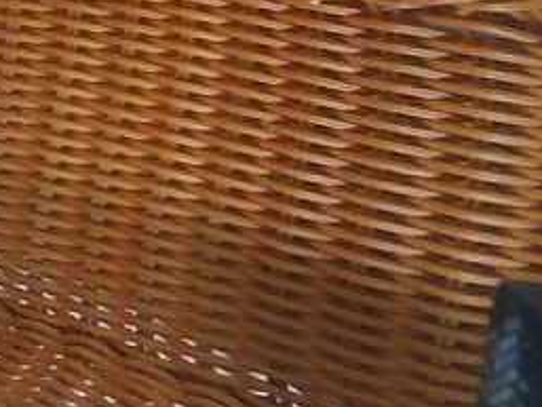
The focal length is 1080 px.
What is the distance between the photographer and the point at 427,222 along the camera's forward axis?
0.288 meters

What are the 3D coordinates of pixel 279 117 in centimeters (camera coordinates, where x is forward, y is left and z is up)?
(30.3, -0.3, 2.4)

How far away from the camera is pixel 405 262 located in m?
0.292

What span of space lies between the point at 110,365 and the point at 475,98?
0.449 ft

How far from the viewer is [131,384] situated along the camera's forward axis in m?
0.324

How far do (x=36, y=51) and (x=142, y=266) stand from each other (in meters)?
0.077

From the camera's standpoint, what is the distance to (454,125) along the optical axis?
283mm

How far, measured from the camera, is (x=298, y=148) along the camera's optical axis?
0.301 metres

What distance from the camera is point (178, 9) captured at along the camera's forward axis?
1.024 feet

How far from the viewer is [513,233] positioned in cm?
27.9

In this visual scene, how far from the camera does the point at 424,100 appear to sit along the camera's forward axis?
0.937 feet

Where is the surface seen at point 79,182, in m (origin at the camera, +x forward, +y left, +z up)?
(0.334, 0.060, 0.006)

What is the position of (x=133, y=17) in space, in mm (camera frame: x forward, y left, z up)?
(320, 41, 56)

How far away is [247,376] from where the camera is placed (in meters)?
0.315

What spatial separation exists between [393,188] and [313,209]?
2.4 centimetres

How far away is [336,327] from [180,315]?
49 millimetres

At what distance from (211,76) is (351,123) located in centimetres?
4.4

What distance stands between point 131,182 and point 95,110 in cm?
2.6
